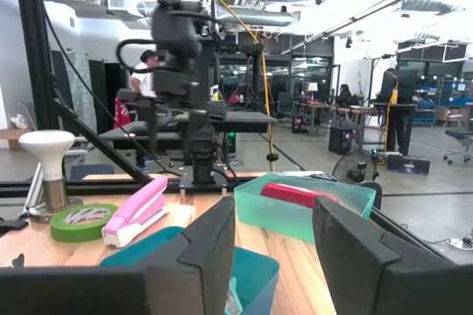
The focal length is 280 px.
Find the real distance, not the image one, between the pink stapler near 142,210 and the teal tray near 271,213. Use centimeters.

24.3 cm.

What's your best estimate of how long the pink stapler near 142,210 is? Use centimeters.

14.5 cm.

